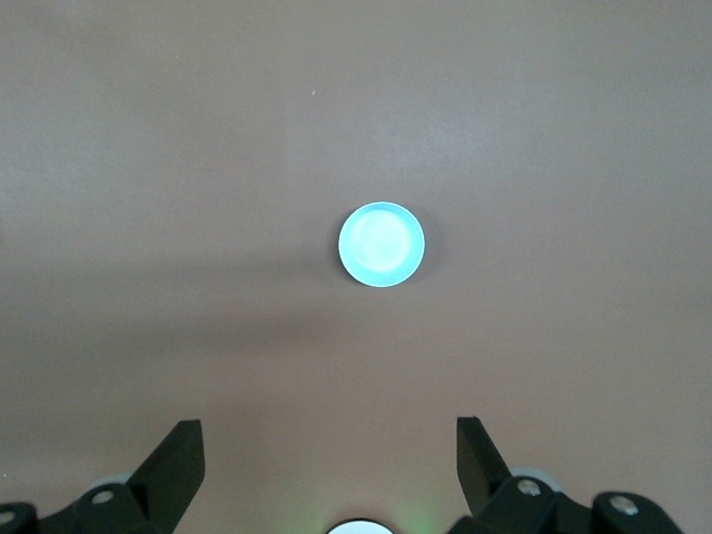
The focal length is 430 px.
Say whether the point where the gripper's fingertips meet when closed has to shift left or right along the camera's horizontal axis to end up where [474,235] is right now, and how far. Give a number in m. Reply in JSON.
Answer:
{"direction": "right", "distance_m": 0.182}

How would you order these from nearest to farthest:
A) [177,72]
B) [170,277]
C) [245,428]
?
[177,72] → [170,277] → [245,428]

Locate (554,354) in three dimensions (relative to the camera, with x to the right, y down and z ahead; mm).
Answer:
(307, 134, 672)

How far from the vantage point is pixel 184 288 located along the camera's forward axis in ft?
2.121

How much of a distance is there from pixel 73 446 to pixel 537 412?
29.66 inches

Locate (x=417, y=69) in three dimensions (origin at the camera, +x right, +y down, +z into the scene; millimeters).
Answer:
(81, -276, 593)

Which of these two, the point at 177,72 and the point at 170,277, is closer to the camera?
the point at 177,72

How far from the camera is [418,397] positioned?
2.247 ft

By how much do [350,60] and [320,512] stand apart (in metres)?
0.715

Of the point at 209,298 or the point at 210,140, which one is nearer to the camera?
the point at 210,140

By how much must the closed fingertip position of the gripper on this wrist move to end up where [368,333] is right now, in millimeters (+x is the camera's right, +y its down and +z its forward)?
(26, 40, 501)

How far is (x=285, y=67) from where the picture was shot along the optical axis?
59.1cm

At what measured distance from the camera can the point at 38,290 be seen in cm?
64.7

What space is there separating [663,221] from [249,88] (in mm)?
632

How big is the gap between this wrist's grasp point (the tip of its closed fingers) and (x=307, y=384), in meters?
0.534

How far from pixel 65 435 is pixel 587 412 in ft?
2.774

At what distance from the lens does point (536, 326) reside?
0.663 m

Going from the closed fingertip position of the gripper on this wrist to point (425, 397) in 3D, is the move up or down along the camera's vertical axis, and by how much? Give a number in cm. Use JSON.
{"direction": "down", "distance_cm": 14.6}

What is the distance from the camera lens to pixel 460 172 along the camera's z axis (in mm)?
619

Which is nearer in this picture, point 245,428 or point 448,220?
point 448,220

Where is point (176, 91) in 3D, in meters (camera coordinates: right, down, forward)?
(-0.254, -0.247, 0.596)

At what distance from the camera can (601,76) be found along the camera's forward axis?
0.595 m

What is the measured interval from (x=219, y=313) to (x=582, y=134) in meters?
0.593

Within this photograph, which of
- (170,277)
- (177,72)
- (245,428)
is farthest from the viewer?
(245,428)

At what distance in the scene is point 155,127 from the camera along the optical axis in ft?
1.983

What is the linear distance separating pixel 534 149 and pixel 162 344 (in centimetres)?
62.6

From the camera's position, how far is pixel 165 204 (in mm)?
624
